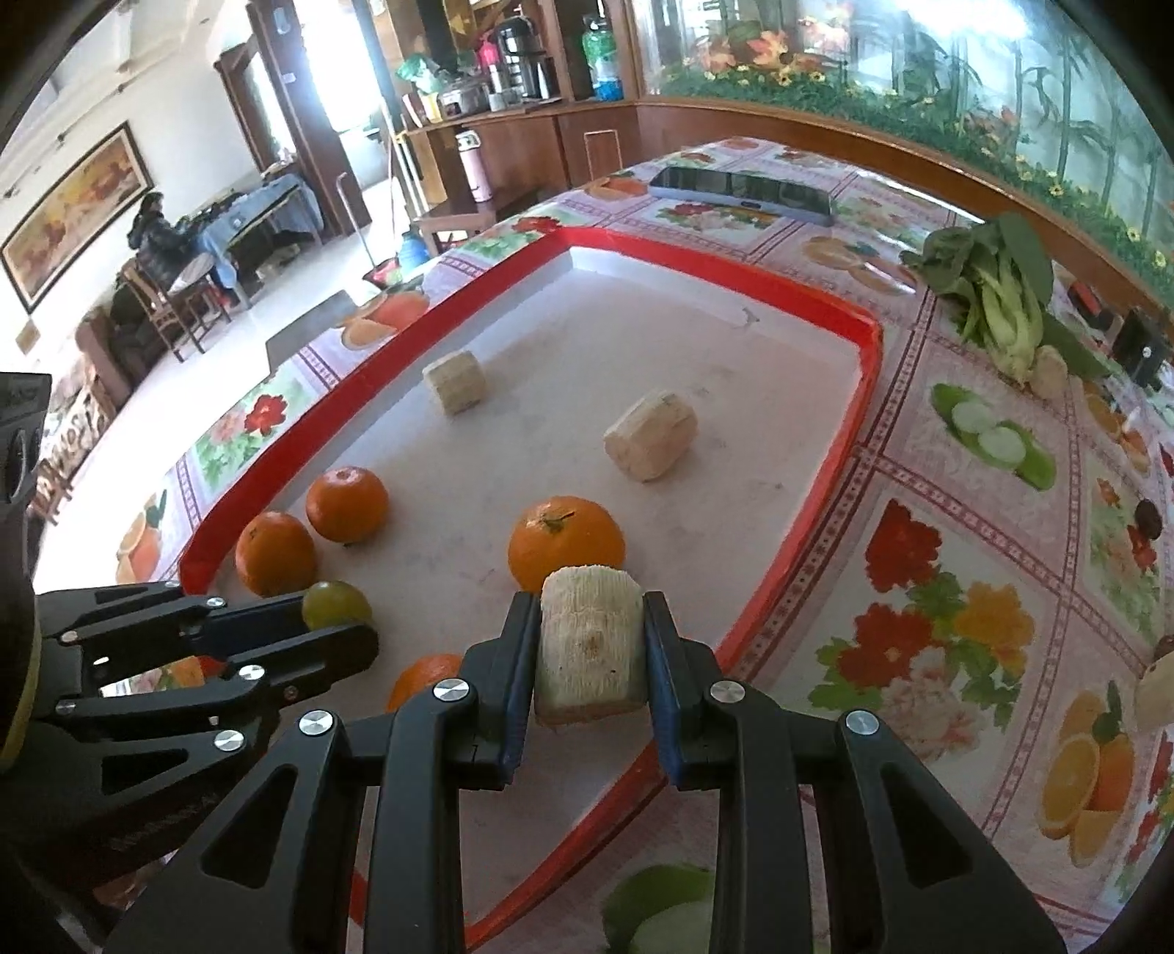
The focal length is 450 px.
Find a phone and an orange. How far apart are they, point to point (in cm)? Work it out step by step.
Phone: at (739, 190), depth ~ 31.2 cm
Orange: at (560, 531), depth ~ 12.8 cm
Offset in the image plane ~ 30.6 cm
Depth offset = 31.2 - 12.8 = 18.4 cm
Distance = sqrt(offset in the image plane**2 + depth offset**2) = sqrt(30.6**2 + 18.4**2) = 35.7 cm
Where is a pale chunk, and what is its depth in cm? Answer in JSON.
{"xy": [588, 674], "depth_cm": 9.4}
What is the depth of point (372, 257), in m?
2.276
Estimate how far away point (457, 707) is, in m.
0.073
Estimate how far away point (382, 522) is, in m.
0.175
